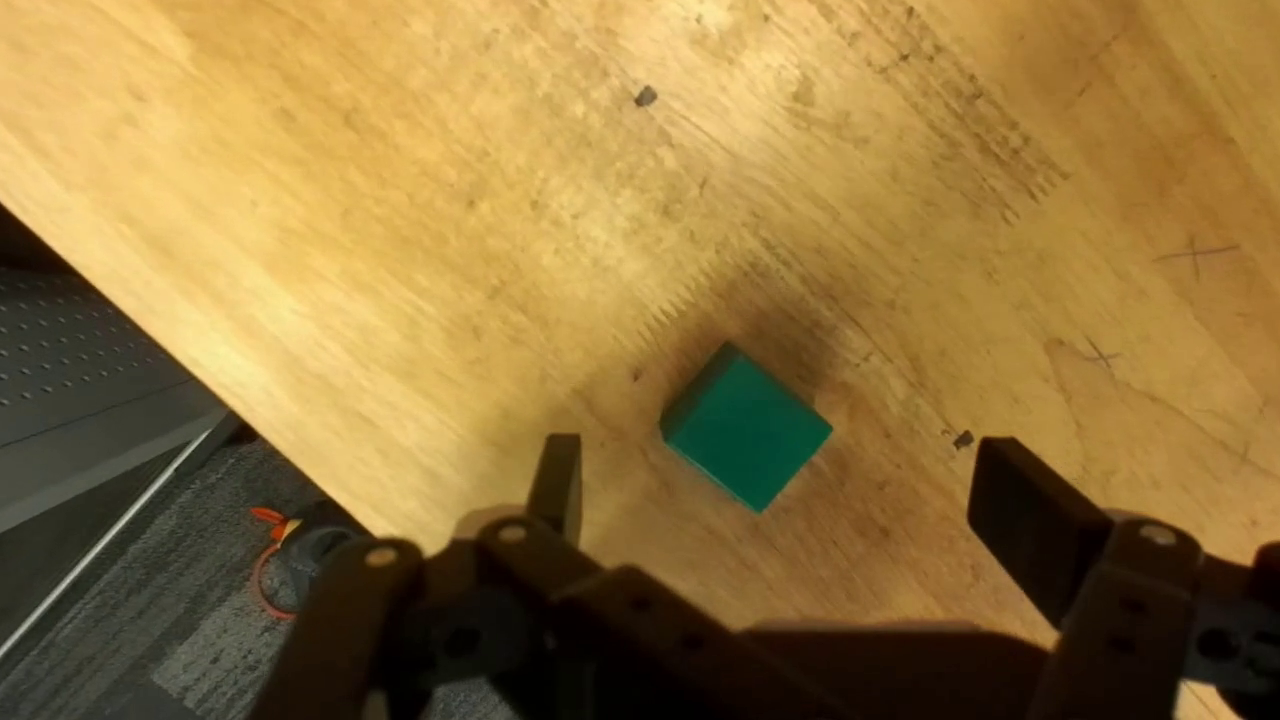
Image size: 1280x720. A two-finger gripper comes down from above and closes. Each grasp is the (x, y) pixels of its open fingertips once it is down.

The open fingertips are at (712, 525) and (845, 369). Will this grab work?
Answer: Yes

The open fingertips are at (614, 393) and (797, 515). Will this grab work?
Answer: Yes

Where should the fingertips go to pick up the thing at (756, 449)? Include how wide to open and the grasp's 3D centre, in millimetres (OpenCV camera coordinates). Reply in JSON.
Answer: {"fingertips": [[663, 357], [811, 476]], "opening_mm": 57, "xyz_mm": [28, 16, 213]}

